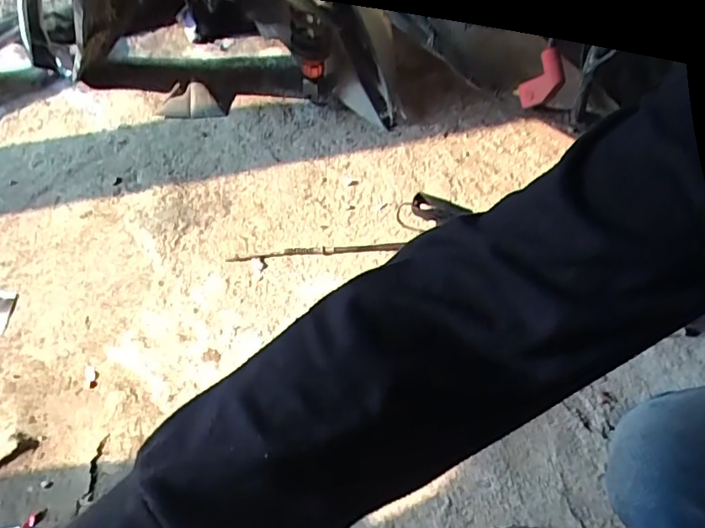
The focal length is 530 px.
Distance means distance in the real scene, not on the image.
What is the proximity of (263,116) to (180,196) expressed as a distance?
0.204 meters

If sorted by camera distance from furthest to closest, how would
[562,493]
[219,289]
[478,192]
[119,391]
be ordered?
[478,192] > [219,289] > [119,391] > [562,493]

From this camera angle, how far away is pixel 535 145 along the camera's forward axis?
2.695 feet

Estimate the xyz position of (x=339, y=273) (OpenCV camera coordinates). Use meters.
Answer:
(-0.017, 0.012, 0.679)

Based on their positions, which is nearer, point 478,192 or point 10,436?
point 10,436

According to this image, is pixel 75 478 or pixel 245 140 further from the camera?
pixel 245 140

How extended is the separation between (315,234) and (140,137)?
320 millimetres

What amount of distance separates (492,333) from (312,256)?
489 millimetres

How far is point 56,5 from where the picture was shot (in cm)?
84.4

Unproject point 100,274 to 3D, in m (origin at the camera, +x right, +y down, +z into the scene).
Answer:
(-0.323, 0.013, 0.681)

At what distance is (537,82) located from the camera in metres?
0.415

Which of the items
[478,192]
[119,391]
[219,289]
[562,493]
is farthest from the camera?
[478,192]

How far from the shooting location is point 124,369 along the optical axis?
23.86 inches

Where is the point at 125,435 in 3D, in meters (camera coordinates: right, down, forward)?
(-0.241, 0.183, 0.566)

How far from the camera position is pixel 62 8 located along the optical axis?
0.838 meters

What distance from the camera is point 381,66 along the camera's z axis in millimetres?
834

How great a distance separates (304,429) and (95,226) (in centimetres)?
62.2

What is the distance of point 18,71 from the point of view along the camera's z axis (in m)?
0.889

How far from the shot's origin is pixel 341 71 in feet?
2.770

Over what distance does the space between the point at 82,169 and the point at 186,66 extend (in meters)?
0.331

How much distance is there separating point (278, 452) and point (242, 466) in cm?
1.4

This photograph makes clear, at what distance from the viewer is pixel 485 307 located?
0.220 m

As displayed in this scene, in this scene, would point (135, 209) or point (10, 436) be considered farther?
point (135, 209)
